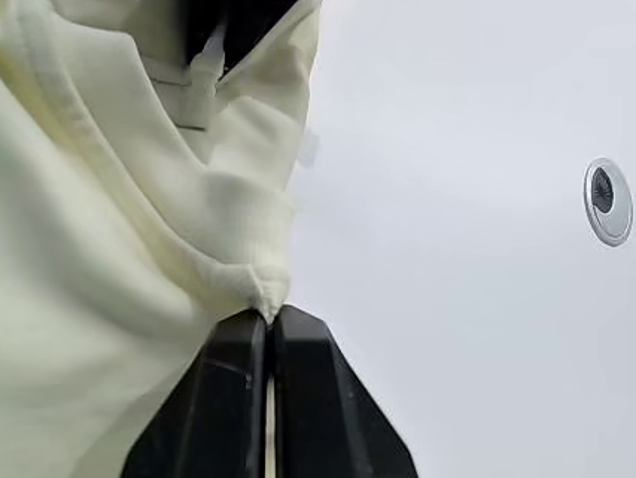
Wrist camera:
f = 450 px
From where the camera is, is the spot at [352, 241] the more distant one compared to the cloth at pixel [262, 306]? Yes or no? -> Yes.
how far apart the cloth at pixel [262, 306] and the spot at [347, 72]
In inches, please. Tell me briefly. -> The straight-line distance between the cloth at pixel [262, 306] and the spot at [347, 72] is 5.9 inches.
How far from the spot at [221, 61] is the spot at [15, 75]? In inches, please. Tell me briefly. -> The 3D distance between the spot at [15, 75] and the spot at [221, 61] comes to 2.4 inches.
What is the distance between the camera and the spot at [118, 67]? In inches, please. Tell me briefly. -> The camera sees the spot at [118, 67] at a depth of 5.0 inches.
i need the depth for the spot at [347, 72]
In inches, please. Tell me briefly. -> The spot at [347, 72] has a depth from the camera of 8.4 inches.
